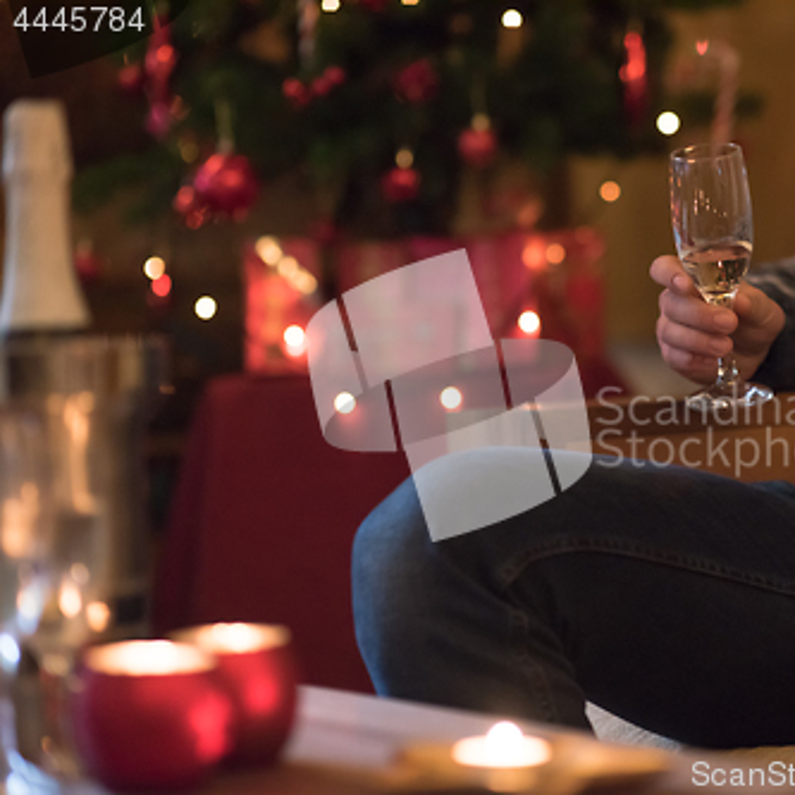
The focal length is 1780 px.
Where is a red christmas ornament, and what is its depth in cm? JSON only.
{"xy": [633, 79], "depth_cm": 226.6}
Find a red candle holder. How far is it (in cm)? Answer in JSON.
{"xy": [149, 715], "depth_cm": 87.1}
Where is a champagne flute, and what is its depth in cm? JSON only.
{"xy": [715, 247], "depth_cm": 129.9}
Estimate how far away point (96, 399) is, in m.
0.920
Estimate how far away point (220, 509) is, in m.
1.847
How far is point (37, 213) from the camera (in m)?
0.940
